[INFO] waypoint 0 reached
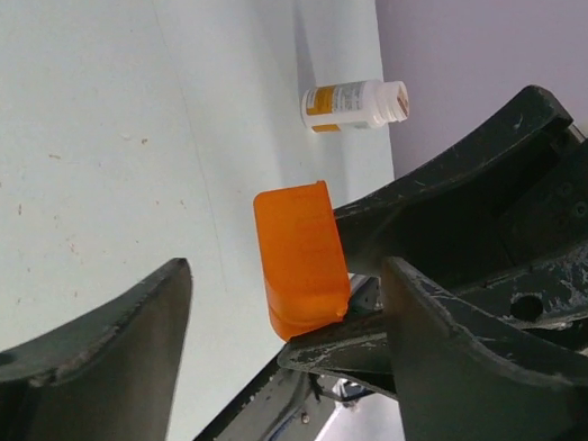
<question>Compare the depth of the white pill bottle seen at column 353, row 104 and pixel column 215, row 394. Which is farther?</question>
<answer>The white pill bottle seen at column 353, row 104</answer>
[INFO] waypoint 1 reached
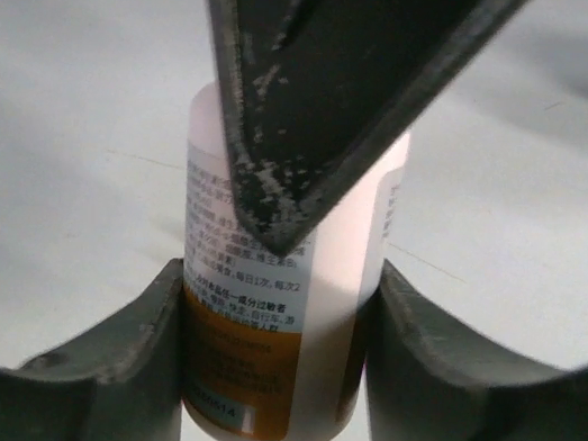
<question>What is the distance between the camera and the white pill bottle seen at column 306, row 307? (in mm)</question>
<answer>99 millimeters</answer>
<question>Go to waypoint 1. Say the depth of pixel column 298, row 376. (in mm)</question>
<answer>106 millimeters</answer>
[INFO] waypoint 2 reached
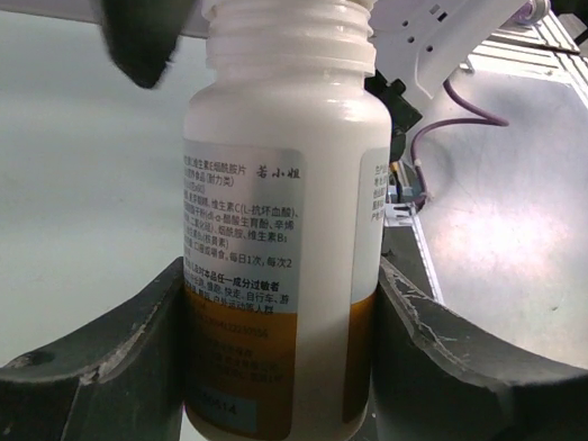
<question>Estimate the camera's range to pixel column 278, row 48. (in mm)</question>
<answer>97 millimeters</answer>
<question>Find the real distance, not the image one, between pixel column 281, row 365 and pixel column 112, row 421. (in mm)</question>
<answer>40 millimeters</answer>
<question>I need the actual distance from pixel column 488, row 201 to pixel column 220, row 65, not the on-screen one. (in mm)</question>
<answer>547 millimeters</answer>
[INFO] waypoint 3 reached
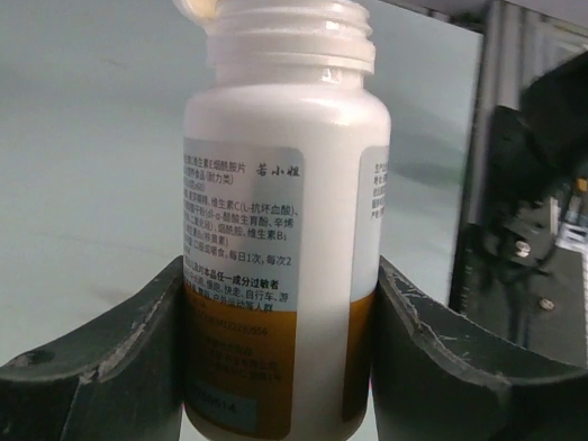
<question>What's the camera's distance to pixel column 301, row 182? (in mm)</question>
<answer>97 millimeters</answer>
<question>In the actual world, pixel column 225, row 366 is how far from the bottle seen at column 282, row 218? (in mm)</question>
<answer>36 millimeters</answer>
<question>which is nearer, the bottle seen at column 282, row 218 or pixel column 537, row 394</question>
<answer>Pixel column 537, row 394</answer>
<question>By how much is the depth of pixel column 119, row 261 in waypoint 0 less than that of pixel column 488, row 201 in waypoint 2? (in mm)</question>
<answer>264 millimeters</answer>
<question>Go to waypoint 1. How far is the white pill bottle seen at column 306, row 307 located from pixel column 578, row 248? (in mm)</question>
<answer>281 millimeters</answer>
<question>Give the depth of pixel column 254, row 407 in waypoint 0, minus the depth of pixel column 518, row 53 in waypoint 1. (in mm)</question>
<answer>101 millimeters</answer>
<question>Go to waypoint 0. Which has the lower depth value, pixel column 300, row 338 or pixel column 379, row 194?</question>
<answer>Pixel column 300, row 338</answer>
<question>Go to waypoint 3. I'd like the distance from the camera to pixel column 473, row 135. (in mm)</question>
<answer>537 millimeters</answer>
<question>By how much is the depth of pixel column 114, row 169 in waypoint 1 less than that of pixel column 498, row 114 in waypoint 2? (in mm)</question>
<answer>369 millimeters</answer>
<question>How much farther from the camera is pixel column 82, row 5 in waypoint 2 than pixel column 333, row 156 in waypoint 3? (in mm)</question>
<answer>544 millimeters</answer>
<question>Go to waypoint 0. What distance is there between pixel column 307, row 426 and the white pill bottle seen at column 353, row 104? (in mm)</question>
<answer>353 millimeters</answer>
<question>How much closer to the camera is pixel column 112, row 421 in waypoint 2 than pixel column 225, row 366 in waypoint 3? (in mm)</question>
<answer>33 millimeters</answer>
